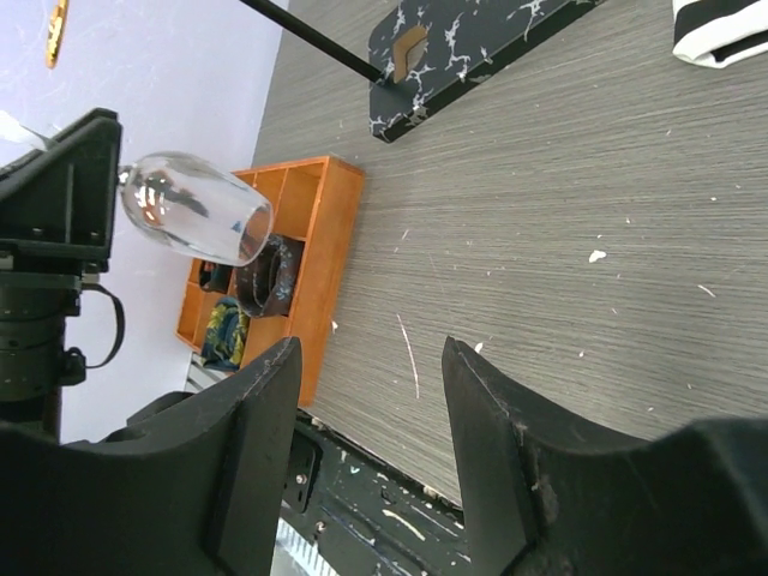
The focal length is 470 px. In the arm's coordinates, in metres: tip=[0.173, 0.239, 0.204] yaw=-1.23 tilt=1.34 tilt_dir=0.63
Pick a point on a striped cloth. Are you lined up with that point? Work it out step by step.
Striped cloth: at (718, 33)
Spot straight below the gripper: (631, 394)
Gap right in the image: about 0.085 m
Gap up in the image: about 0.182 m
Image right, in the arm's axes = (cos(yaw), sin(yaw)) = (cos(-1.23), sin(-1.23)) = (0.334, -0.942)
Image up, in the arm's axes = (-sin(yaw), cos(yaw)) = (0.942, 0.334)
Move = gap right * image right + gap up * image up = 0.085 * (0.334, -0.942) + 0.182 * (0.942, 0.334) = (0.200, -0.019) m
Goal = tip + move = (0.173, 0.239) + (0.200, -0.019) = (0.373, 0.220) m
Length of the move = sqrt(0.200^2 + (-0.019)^2) = 0.201 m
Lined up (within 0.02 m)? 0.201 >= 0.02, so no
